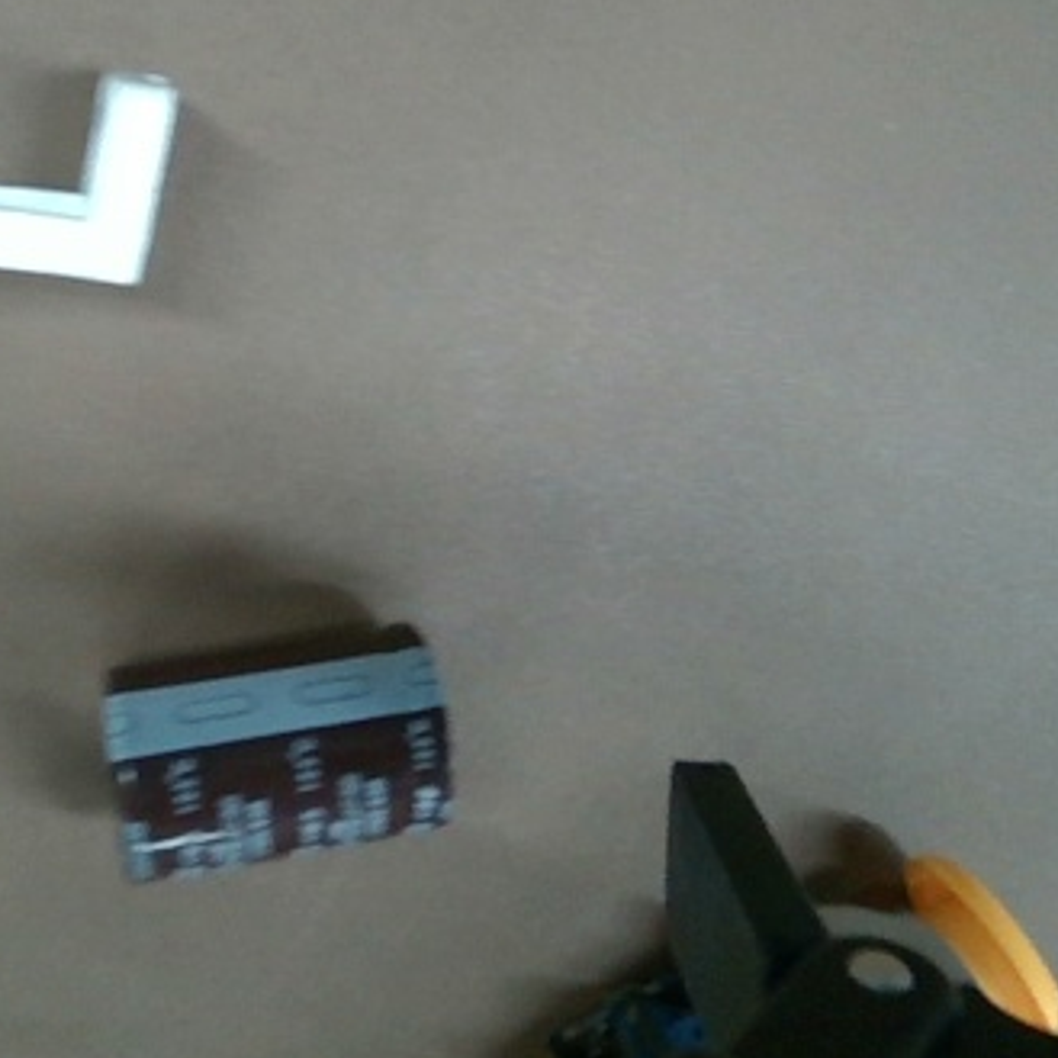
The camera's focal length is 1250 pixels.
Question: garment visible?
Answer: no

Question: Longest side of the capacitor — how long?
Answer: 47 mm

